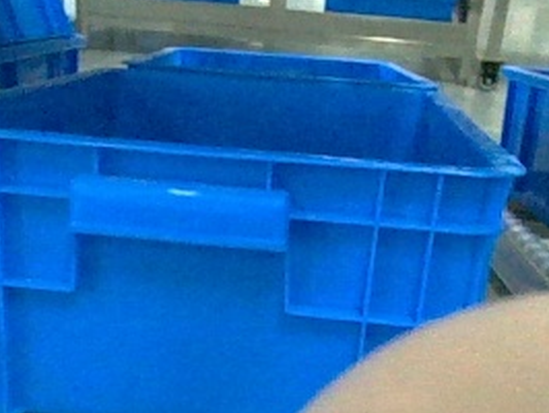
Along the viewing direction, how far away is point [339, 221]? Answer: 39.7 cm
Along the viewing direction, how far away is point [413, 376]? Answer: 8.3 cm
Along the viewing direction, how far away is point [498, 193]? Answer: 39.3 cm
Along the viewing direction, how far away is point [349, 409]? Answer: 8.6 cm
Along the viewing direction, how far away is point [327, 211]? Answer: 39.9 cm
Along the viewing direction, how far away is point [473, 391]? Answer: 7.8 cm
